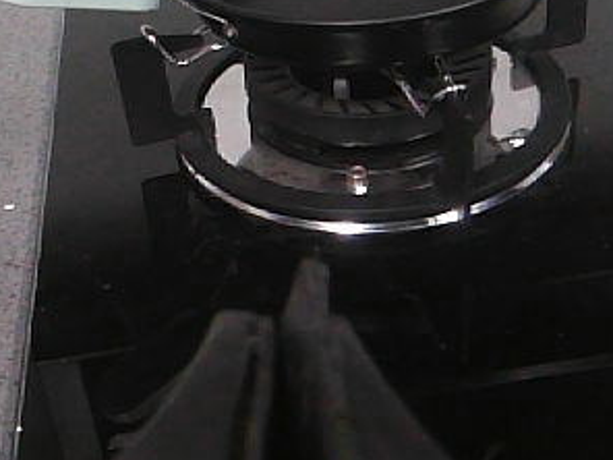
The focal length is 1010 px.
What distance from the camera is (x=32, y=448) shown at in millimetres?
334

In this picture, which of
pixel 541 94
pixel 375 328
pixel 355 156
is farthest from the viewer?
pixel 541 94

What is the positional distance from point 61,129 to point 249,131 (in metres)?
0.10

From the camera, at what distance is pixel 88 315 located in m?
0.38

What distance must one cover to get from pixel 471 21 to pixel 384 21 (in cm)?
3.6

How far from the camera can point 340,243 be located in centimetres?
40.0

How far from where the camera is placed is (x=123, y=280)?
0.39 m

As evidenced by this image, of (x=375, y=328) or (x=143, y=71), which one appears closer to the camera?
(x=375, y=328)

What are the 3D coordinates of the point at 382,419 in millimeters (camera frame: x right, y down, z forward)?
(7, 17, 91)

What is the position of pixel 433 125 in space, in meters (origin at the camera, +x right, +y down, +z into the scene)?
(0.051, -0.042, 0.406)

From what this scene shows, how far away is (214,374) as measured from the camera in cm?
10.2

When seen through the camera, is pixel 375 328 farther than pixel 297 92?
No

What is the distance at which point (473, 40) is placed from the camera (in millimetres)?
376

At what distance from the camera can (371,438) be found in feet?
0.29

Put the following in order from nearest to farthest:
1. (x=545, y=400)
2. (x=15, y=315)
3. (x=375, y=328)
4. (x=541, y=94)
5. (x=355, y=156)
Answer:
(x=545, y=400) < (x=375, y=328) < (x=15, y=315) < (x=355, y=156) < (x=541, y=94)

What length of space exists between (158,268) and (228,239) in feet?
0.10

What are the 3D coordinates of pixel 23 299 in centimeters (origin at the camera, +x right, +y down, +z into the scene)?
(-10.9, 2.7, 39.4)

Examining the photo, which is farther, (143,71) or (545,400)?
(143,71)

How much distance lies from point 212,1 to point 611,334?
7.40 inches

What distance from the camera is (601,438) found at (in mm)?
319

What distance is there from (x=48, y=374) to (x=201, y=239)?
0.276ft

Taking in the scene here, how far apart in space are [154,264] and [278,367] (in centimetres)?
29.5

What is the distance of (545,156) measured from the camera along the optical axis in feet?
1.39
